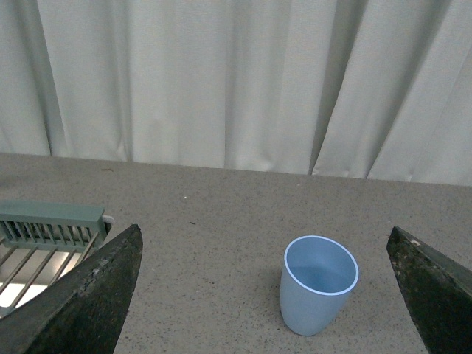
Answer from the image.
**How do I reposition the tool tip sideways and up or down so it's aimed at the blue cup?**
9.6 centimetres right, 21.1 centimetres down.

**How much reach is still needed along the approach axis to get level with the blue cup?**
18.0 centimetres.

